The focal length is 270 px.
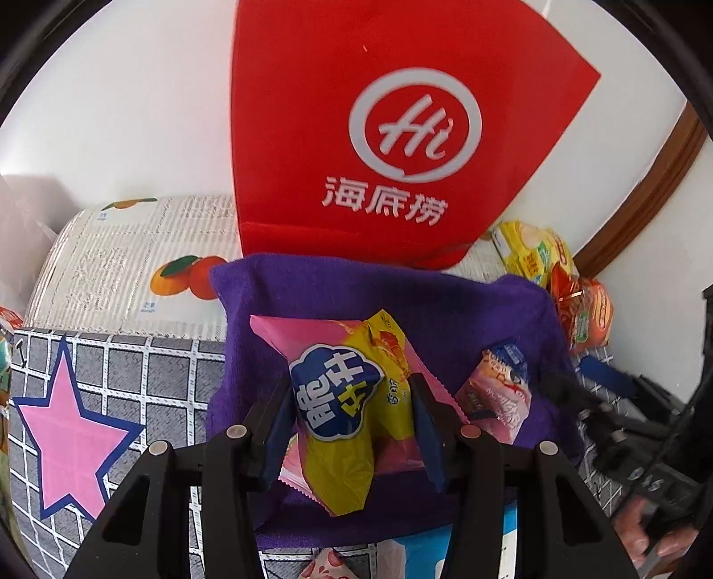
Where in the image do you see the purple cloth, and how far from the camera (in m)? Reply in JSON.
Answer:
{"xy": [321, 294], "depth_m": 0.218}

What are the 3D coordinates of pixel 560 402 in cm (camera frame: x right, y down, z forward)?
(12.1, 5.4, 11.7)

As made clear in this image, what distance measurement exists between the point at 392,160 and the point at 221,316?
0.587 ft

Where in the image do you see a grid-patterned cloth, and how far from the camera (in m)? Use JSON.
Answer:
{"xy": [147, 370], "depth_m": 0.167}

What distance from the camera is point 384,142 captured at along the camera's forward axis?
147 millimetres

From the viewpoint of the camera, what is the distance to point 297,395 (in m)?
0.100

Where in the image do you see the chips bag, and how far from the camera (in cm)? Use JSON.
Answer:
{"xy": [352, 419], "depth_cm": 9.7}

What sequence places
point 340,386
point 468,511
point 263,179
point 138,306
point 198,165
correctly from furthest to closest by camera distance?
1. point 198,165
2. point 138,306
3. point 263,179
4. point 340,386
5. point 468,511

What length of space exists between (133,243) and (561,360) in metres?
0.491

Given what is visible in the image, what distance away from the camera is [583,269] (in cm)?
48.6

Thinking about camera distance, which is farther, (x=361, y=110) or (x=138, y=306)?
(x=138, y=306)

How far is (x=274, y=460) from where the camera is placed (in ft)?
0.250

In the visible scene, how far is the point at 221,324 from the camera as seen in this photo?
0.208 m

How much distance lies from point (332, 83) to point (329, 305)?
16.2cm

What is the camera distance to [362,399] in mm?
99

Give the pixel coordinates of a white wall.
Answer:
(134, 98)

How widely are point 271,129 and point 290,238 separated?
10.0 cm

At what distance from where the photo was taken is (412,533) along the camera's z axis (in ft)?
0.416

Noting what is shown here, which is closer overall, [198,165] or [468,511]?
[468,511]

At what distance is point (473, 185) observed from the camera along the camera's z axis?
17.9 centimetres

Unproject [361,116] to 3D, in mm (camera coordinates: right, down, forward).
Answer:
(5, -111, 130)
